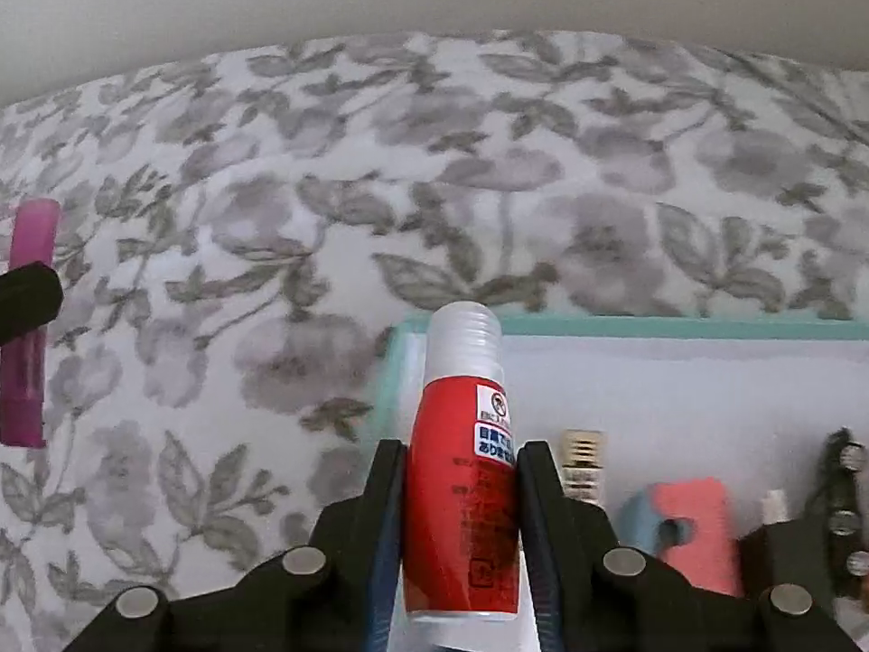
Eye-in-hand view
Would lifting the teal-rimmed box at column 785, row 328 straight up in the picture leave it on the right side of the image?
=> yes
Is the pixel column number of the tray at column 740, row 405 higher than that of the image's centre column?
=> yes
